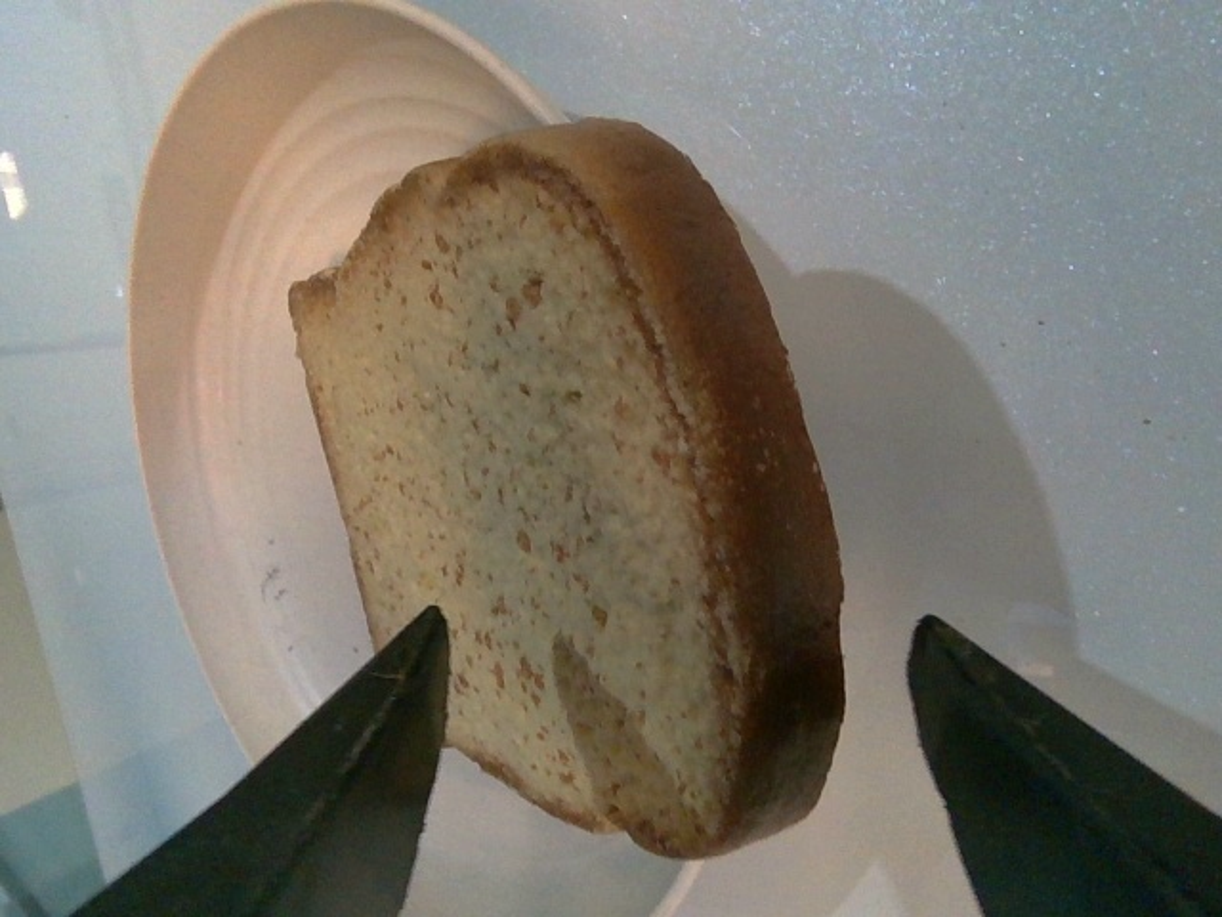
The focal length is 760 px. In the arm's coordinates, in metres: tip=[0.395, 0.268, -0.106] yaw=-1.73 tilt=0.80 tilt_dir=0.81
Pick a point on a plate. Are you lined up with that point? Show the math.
Plate: pixel (316, 104)
Going straight down, the gripper lands at: (670, 637)
Gap right in the image ≈ -0.114 m
Gap up in the image ≈ 0.095 m
Image right, in the arm's axes = (cos(yaw), sin(yaw)) = (cos(-1.73), sin(-1.73)) = (-0.159, -0.987)
Image up, in the arm's axes = (-sin(yaw), cos(yaw)) = (0.987, -0.159)
Move = gap right · image right + gap up · image up = -0.114 · (-0.159, -0.987) + 0.095 · (0.987, -0.159) = (0.112, 0.097) m
Target = tip + move = (0.395, 0.268) + (0.112, 0.097) = (0.507, 0.365) m
Distance to move = √(0.112² + 0.097²) = 0.148 m
Lined up (within 0.02 m)? 0.148 ≥ 0.02, so no
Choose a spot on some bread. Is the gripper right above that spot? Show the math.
Bread: pixel (554, 392)
Going straight down, the gripper lands at: (670, 637)
Gap right in the image ≈ -0.012 m
Gap up in the image ≈ 0.031 m
Image right, in the arm's axes = (cos(yaw), sin(yaw)) = (cos(-1.73), sin(-1.73)) = (-0.159, -0.987)
Image up, in the arm's axes = (-sin(yaw), cos(yaw)) = (0.987, -0.159)
Move = gap right · image right + gap up · image up = -0.012 · (-0.159, -0.987) + 0.031 · (0.987, -0.159) = (0.033, 0.007) m
Target = tip + move = (0.395, 0.268) + (0.033, 0.007) = (0.428, 0.275) m
Distance to move = √(0.033² + 0.007²) = 0.034 m
Lined up (within 0.02 m)? 0.034 ≥ 0.02, so no
